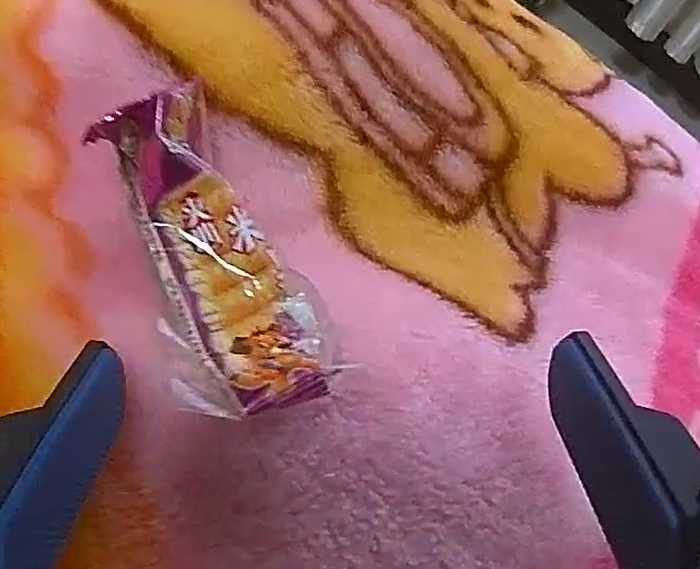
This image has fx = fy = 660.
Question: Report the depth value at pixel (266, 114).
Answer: Around 16.9 cm

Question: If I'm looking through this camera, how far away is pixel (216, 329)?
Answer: Around 12.8 cm

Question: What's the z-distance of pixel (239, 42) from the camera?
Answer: Around 17.2 cm

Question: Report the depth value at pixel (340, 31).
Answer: Around 18.9 cm

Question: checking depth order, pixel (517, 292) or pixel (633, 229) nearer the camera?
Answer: Pixel (517, 292)

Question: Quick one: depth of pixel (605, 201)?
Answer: Around 22.0 cm

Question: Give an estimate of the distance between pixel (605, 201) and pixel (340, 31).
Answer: Around 11.1 cm

